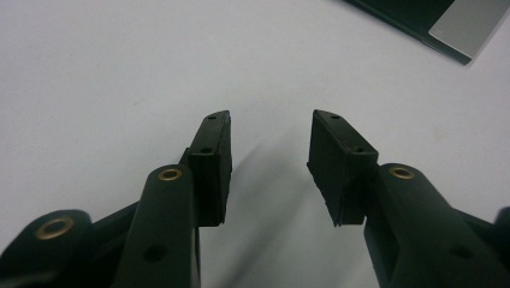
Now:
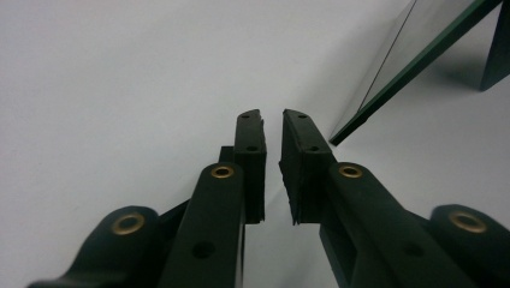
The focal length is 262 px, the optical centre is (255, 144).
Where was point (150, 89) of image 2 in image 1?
[194, 12]
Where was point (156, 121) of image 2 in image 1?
[202, 40]
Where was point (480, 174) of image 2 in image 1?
out of view
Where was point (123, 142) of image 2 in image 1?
[171, 55]
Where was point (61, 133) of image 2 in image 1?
[112, 45]
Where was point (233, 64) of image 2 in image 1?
out of view
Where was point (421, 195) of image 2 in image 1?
[460, 116]
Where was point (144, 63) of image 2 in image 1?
out of view
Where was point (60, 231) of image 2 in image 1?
[120, 124]
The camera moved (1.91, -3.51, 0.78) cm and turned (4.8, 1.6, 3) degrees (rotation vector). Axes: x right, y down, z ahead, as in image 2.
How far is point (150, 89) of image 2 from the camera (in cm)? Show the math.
In image 1: (194, 12)
Lens distortion: small
With the camera's turn undone = (194, 12) rotated by (-4.8, -1.6, -3) degrees = (183, 41)
Parallax in y = 41 - 89 = -48 px
Pixels from centre = 41 - 144 = -103 px
Depth = (focal length * move down - pixels from centre * move ahead) / parallax = (262 * (-3.51) - (-103) * 0.78) / (-48) = (-919.62 - (-80.34)) / (-48) = -839.28 / (-48) = 17.5 cm
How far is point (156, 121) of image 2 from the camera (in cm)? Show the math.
In image 1: (202, 40)
Lens distortion: small
With the camera's turn undone = (202, 40) rotated by (-4.8, -1.6, -3) degrees = (191, 67)
Parallax in y = 67 - 121 = -54 px
Pixels from centre = 67 - 144 = -77 px
Depth = (focal length * move down - pixels from centre * move ahead) / parallax = (262 * (-3.51) - (-77) * 0.78) / (-54) = (-919.62 - (-60.06)) / (-54) = -859.56 / (-54) = 15.9 cm
